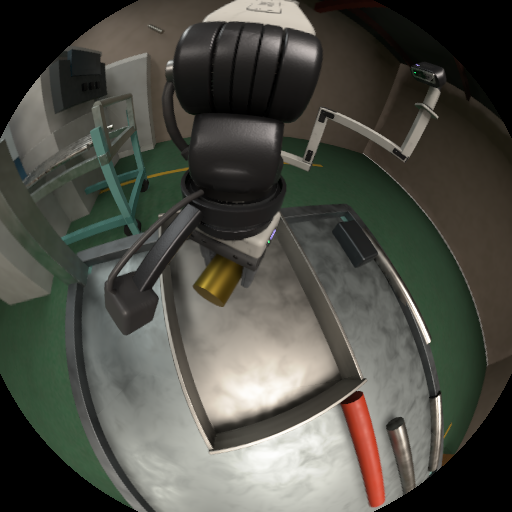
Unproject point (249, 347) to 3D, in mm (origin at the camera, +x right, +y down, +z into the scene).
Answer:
(-12, 168, 281)

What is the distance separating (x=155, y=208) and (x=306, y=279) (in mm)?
1868

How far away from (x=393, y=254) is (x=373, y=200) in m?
1.30

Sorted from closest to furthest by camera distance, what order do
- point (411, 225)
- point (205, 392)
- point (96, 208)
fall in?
point (205, 392) → point (96, 208) → point (411, 225)

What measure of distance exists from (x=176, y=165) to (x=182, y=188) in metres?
2.77

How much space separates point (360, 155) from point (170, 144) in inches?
232.80

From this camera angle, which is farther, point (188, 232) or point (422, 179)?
point (422, 179)

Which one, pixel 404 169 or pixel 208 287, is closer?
pixel 208 287

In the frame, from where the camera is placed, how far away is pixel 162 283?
25.9cm

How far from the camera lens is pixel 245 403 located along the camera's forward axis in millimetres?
219

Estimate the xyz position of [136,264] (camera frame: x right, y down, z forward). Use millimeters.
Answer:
(-288, 21, 339)

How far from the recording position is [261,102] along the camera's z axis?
4.8cm

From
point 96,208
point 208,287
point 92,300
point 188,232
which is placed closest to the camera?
point 188,232

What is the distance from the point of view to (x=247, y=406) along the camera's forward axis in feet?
0.71

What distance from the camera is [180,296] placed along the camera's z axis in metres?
0.31

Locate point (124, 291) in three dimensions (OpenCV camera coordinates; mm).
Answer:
(-63, 17, 63)

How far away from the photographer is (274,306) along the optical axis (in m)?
0.33

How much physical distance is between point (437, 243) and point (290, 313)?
4.99 metres

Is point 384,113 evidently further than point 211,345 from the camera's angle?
Yes

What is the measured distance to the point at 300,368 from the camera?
267mm

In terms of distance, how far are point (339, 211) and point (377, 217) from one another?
2.47 metres

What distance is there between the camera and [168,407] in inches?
7.55

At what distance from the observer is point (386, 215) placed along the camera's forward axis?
2.37 meters
